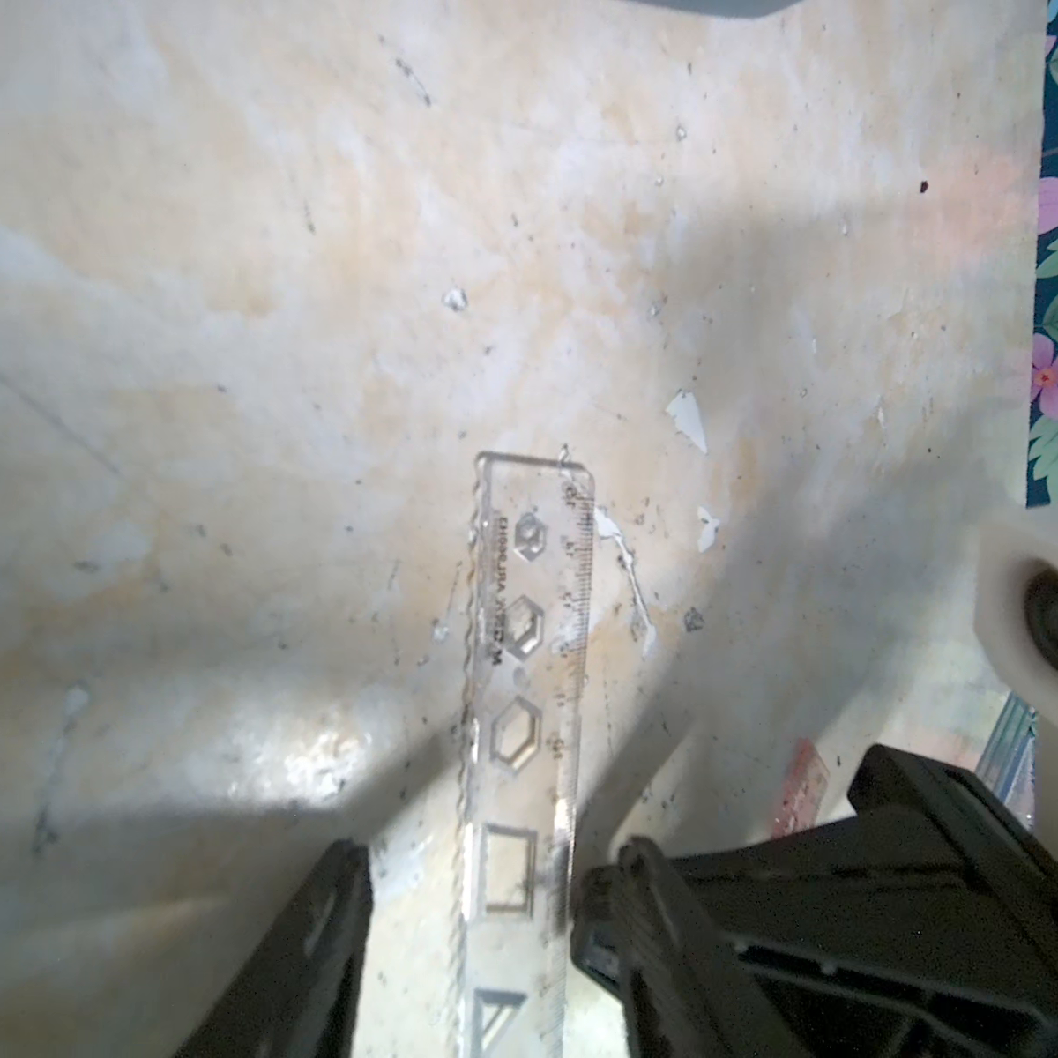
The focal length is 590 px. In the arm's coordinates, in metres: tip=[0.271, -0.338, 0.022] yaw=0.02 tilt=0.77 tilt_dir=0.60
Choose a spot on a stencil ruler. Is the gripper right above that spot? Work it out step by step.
Stencil ruler: pixel (530, 494)
Going straight down, the gripper lands at: (458, 835)
Offset right in the picture ≈ 0.015 m
Offset up in the picture ≈ 0.056 m
Picture right, in the arm's axes = (cos(yaw), sin(yaw)) = (cos(0.02), sin(0.02)) = (1.000, 0.020)
Picture up, in the arm's axes = (-sin(yaw), cos(yaw)) = (-0.020, 1.000)
Move = offset right × picture right + offset up × picture up = 0.015 × (1.000, 0.020) + 0.056 × (-0.020, 1.000) = (0.014, 0.056) m
Goal = tip + move = (0.271, -0.338) + (0.014, 0.056) = (0.285, -0.282) m
Length of the move = √(0.014² + 0.056²) = 0.058 m
Lined up (within 0.02 m)? 0.058 ≥ 0.02, so no
